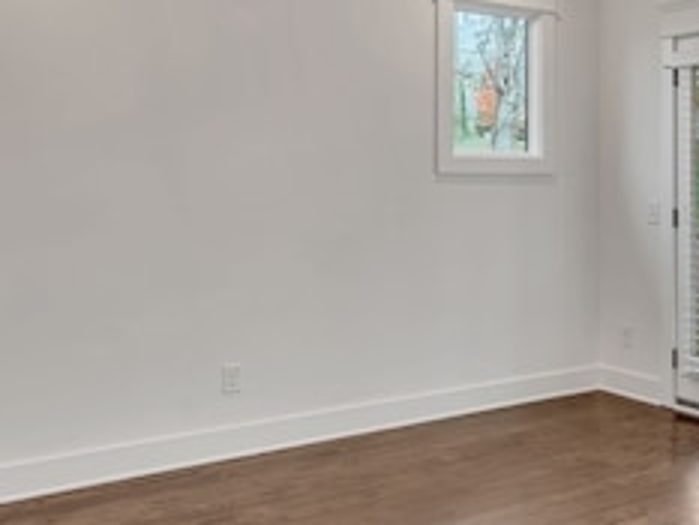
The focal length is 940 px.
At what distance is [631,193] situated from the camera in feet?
17.3

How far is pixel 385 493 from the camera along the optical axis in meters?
4.02

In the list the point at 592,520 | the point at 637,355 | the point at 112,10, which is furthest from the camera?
the point at 637,355

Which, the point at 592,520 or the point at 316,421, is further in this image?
the point at 316,421

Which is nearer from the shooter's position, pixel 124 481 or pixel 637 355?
pixel 124 481

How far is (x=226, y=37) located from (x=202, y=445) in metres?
1.86

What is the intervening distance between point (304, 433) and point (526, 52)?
2433 mm

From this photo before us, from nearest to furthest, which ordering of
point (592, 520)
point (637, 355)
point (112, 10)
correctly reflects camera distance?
point (592, 520) → point (112, 10) → point (637, 355)

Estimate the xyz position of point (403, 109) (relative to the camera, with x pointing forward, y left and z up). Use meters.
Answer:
(4.94, -0.30, 0.80)

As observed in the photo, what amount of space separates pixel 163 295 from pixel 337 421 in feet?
3.49

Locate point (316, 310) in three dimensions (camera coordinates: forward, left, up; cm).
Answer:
(481, 13, -23)

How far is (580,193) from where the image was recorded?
5467 millimetres

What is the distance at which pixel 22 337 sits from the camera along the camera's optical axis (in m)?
4.27

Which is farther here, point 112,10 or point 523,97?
point 523,97

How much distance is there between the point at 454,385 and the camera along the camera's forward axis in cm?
518

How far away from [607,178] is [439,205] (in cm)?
113

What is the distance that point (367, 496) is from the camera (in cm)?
400

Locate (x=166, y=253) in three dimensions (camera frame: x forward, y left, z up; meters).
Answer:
(4.49, 0.76, 0.05)

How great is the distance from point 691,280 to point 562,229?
855mm

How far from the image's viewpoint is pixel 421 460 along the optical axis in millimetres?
4422

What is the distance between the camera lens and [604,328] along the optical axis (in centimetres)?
556

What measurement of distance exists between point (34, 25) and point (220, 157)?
92 centimetres

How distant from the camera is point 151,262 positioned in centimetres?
447
